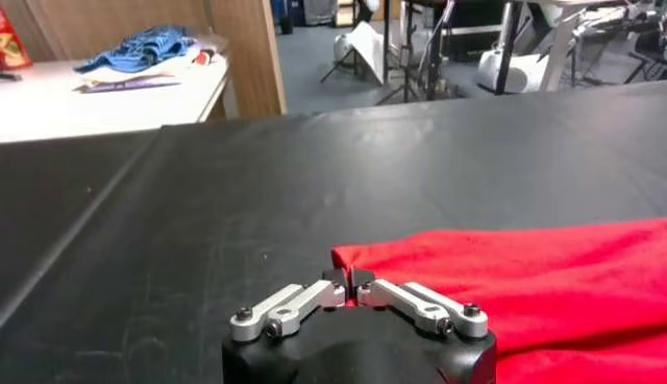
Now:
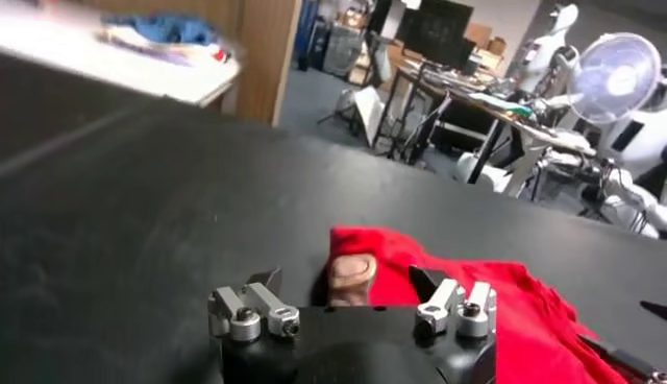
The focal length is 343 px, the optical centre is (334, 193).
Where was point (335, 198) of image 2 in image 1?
[381, 173]
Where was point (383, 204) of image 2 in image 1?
[435, 157]
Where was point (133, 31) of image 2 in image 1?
[109, 69]
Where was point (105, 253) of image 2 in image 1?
[164, 343]
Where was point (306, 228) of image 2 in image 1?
[365, 222]
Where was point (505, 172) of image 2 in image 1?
[538, 57]
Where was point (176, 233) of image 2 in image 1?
[229, 287]
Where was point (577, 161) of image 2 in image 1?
[621, 11]
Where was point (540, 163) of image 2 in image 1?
[576, 31]
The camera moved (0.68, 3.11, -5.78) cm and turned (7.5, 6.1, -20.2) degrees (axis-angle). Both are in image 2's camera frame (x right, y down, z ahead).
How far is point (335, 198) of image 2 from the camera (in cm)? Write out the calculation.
In image 1: (381, 173)
Lens distortion: small
Without the rotation = (381, 173) rotated by (-7.5, -6.1, 20.2) degrees = (341, 228)
Parallax in y = 228 - 198 = 30 px
Pixels from centre = 228 - 193 = 35 px
Depth = (focal length * move down - pixels from centre * move ahead) / parallax = (343 * 3.11 - 35 * (-5.78)) / 30 = (1066.73 - (-202.3)) / 30 = 1269.03 / 30 = 42.3 cm
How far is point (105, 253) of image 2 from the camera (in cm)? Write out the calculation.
In image 1: (164, 343)
Lens distortion: small
Without the rotation = (164, 343) rotated by (-7.5, -6.1, 20.2) degrees = (48, 326)
Parallax in y = 326 - 253 = 73 px
Pixels from centre = 326 - 193 = 133 px
Depth = (focal length * move down - pixels from centre * move ahead) / parallax = (343 * 3.11 - 133 * (-5.78)) / 73 = (1066.73 - (-768.74)) / 73 = 1835.47 / 73 = 25.1 cm
